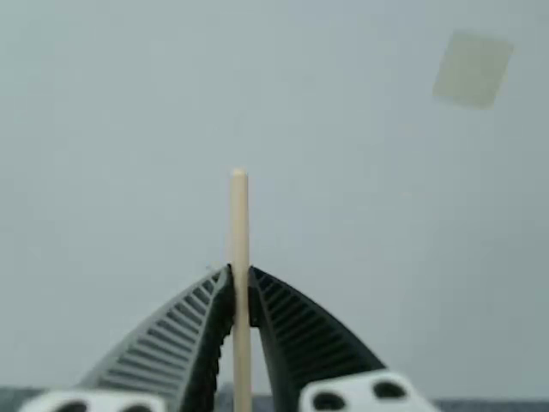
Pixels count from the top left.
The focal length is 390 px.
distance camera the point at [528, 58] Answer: ~0.313 metres.
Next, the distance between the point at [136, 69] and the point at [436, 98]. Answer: ~0.243 metres.
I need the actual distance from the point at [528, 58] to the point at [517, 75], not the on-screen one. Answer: ~0.015 metres.
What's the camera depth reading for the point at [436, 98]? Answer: ~0.325 metres.
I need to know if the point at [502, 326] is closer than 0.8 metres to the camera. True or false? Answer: True.
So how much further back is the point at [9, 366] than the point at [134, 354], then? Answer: ~0.329 metres.
